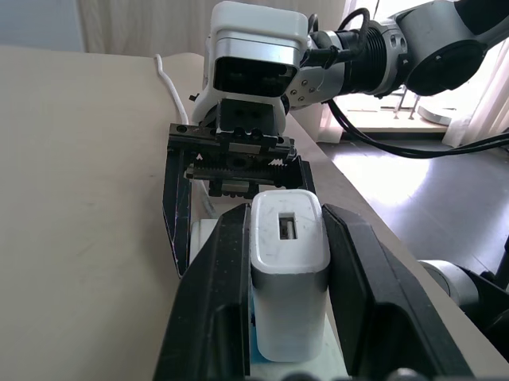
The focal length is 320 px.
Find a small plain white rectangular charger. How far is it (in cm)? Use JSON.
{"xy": [288, 274], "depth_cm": 8.1}
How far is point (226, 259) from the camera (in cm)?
6.8
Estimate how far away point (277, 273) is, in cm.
8.0
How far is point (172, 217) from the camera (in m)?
0.159
